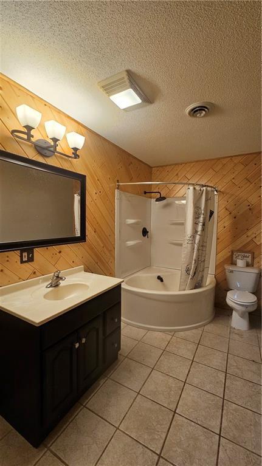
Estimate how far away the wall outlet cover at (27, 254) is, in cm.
152.6
